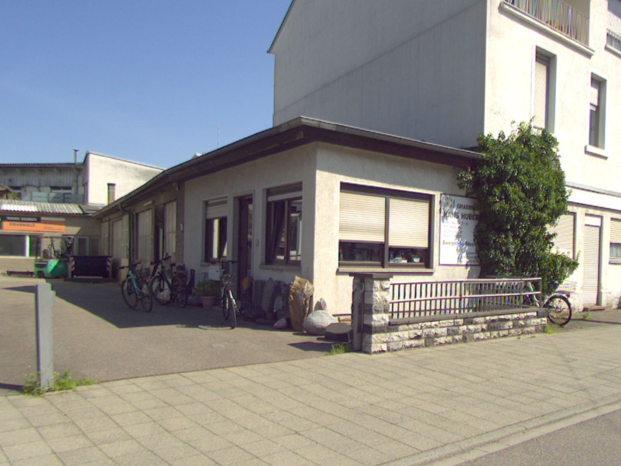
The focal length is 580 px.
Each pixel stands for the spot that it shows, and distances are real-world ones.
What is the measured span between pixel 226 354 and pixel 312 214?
3276 mm

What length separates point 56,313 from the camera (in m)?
11.8

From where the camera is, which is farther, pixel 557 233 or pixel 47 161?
pixel 47 161

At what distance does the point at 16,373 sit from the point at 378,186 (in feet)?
23.5

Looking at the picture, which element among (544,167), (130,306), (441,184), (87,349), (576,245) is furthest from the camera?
(576,245)

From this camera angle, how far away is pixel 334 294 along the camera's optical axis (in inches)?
325

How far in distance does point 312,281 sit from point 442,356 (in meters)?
2.81

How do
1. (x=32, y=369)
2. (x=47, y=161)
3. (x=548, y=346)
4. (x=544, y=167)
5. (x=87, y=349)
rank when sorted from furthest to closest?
(x=47, y=161) > (x=544, y=167) > (x=548, y=346) > (x=87, y=349) > (x=32, y=369)

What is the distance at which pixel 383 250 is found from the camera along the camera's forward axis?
1295 cm

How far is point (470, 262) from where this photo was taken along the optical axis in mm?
12914

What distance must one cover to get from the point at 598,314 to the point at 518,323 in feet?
18.4

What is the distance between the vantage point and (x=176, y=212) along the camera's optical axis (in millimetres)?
15200

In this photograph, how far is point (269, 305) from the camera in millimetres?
9787

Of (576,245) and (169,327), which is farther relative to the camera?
(576,245)

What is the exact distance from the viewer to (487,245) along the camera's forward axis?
12.9m

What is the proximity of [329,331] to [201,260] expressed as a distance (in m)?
5.52

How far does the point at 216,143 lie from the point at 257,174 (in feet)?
3.97

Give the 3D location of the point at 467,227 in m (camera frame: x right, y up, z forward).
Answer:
(3.47, 0.11, 12.86)

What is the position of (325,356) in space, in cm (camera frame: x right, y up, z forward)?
(21, -164, 793)

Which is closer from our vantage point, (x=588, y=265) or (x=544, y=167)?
(x=544, y=167)

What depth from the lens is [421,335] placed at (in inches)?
357

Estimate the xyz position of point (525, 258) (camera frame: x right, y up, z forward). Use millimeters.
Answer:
(5183, -590, 13901)

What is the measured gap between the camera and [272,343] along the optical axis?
28.5ft
